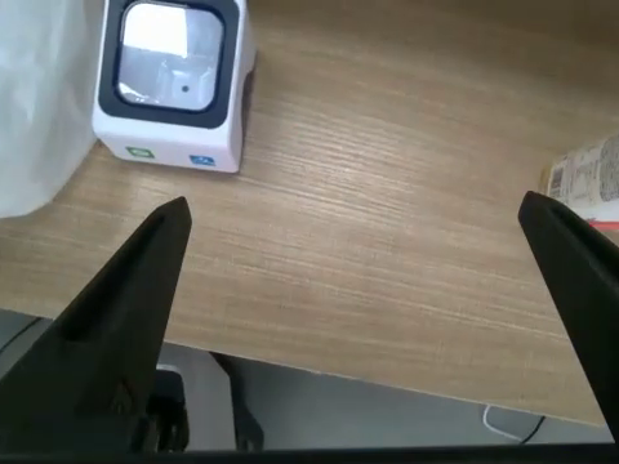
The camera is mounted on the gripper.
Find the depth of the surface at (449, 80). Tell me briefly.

The estimated depth of the surface at (449, 80) from the camera is 33.3 centimeters.

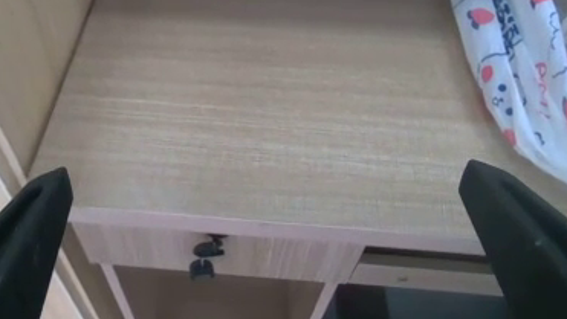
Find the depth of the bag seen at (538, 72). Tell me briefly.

The estimated depth of the bag seen at (538, 72) from the camera is 47.4 centimeters.

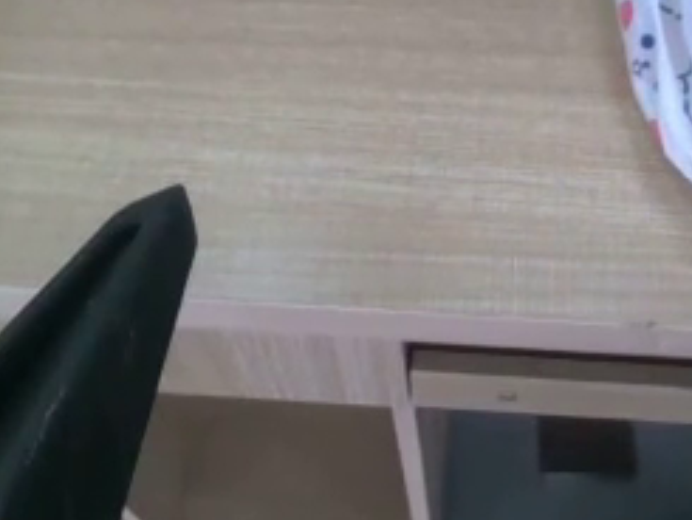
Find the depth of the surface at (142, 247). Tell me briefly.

The estimated depth of the surface at (142, 247) from the camera is 11.7 centimeters.

